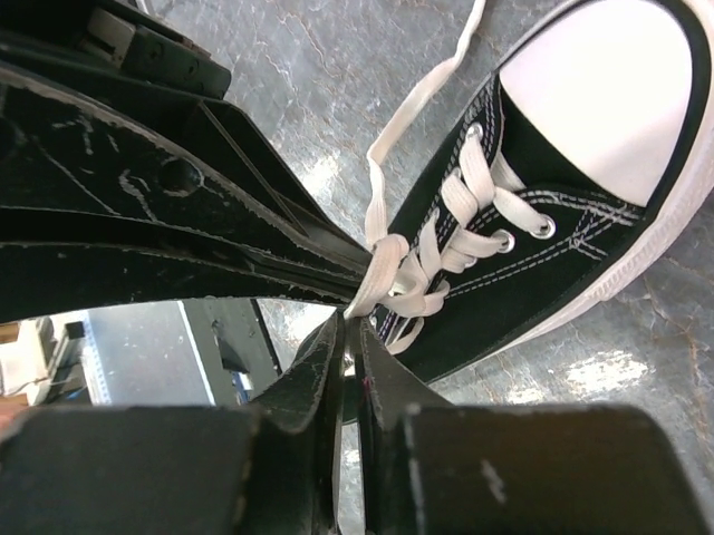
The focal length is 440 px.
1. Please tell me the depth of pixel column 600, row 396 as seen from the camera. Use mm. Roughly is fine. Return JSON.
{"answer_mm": 179}
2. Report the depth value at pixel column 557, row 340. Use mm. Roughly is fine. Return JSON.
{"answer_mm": 189}
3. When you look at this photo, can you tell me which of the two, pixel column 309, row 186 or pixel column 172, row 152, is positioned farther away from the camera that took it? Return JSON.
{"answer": "pixel column 309, row 186"}
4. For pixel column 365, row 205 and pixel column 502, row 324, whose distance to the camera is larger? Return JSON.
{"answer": "pixel column 365, row 205"}
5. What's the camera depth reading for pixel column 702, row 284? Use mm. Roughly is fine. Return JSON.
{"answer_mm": 151}
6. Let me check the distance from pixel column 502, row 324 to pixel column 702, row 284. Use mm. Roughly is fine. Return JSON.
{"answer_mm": 69}
